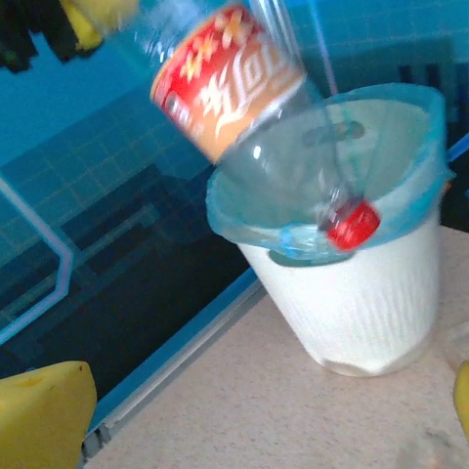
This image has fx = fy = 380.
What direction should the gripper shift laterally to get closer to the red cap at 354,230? right
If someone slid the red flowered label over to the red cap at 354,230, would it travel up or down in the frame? down
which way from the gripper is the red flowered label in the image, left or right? left
